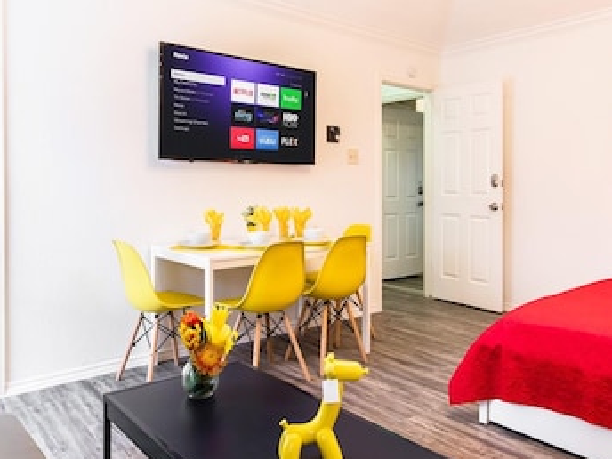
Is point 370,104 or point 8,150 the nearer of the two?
point 8,150

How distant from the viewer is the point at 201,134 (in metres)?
3.54

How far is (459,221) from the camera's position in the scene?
504 centimetres

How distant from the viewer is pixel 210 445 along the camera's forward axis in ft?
4.96

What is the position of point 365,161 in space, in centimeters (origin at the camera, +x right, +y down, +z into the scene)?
(53, -61, 467)

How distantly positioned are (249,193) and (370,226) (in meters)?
1.16

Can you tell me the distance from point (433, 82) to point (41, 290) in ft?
12.9

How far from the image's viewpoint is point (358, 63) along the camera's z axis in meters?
4.55

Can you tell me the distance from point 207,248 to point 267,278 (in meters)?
0.55

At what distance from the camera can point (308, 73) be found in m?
4.06

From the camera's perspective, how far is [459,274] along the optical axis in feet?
16.7

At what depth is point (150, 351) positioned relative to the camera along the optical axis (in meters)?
3.50

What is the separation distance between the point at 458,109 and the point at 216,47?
8.06 feet

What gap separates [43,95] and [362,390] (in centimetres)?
246

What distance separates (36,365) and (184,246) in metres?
1.05

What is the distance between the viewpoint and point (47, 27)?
301cm

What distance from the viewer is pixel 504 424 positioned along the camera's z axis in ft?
8.31

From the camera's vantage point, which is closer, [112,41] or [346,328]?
[112,41]

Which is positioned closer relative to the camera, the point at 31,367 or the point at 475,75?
the point at 31,367

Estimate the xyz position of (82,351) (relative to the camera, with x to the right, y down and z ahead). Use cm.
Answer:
(-134, 73, 329)

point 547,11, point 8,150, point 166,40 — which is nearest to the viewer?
point 8,150

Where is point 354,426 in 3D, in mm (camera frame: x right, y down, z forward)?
(149, 584, 1614)

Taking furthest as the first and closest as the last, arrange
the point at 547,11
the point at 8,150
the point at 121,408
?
1. the point at 547,11
2. the point at 8,150
3. the point at 121,408
